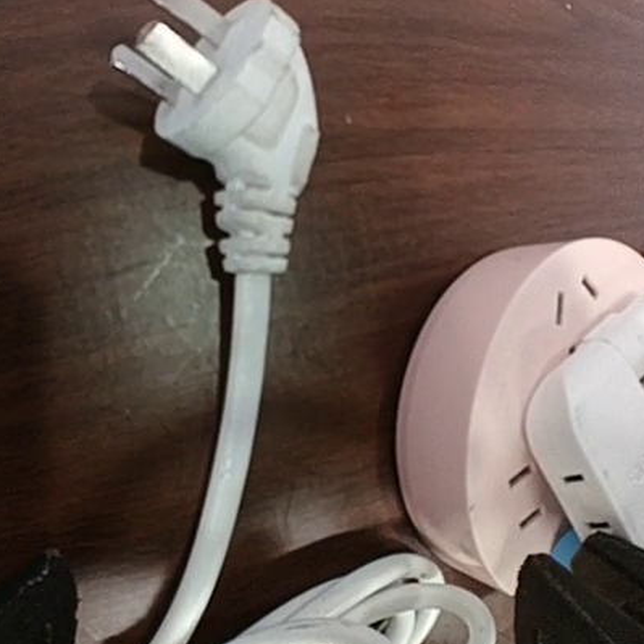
Input: Find how much the plug at (234, 92) is above or below the end effector axis, per the wrist camera. A rough figure will do.
Output: Up by 8 cm
Input: Which side would I find the plug at (234, 92) on relative to my fingers, left or right?
Output: Left
Input: Along the tool's pointing axis, how far past the tip is the plug at (234, 92)? A rough figure will do.
Output: 3 cm
